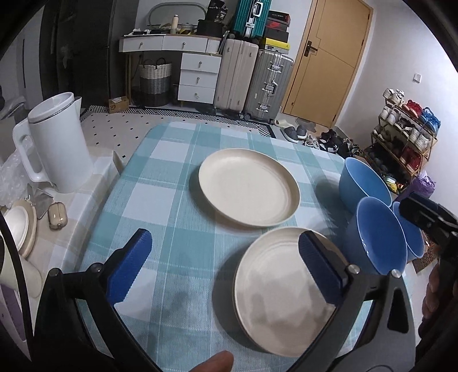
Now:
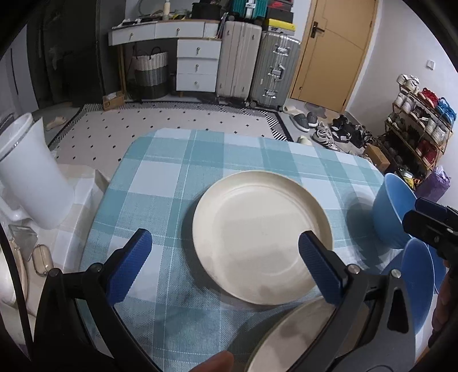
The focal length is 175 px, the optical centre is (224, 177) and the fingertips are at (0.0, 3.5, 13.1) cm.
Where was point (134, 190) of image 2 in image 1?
[154, 157]
